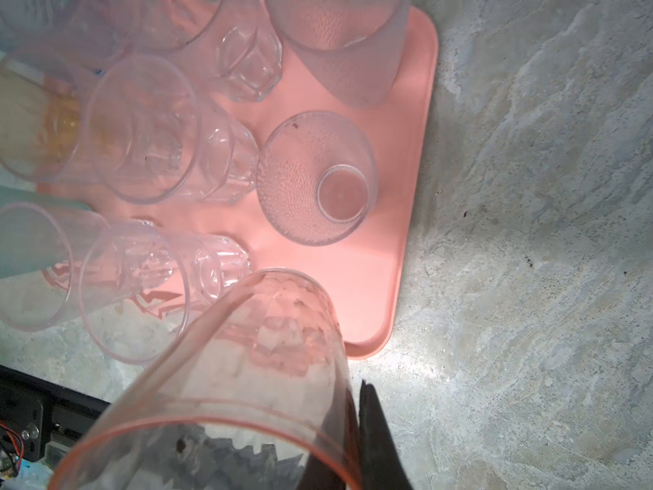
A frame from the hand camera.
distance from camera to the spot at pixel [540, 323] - 0.210 m
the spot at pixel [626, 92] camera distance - 0.190 m
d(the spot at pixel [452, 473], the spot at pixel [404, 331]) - 0.120 m
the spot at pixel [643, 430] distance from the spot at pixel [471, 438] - 0.126 m
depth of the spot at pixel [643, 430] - 0.194 m
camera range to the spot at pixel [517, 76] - 0.207 m
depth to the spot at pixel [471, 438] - 0.226 m
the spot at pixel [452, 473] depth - 0.230 m
